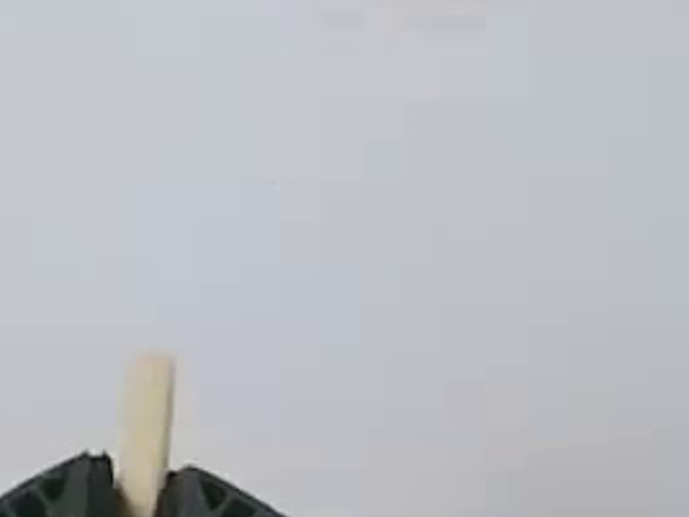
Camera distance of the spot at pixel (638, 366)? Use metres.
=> about 0.384 m
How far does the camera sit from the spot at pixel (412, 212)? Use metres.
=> about 0.365 m
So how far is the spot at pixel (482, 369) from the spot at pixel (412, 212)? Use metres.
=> about 0.060 m
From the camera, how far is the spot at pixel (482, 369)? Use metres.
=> about 0.387 m
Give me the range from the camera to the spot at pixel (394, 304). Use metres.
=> about 0.379 m
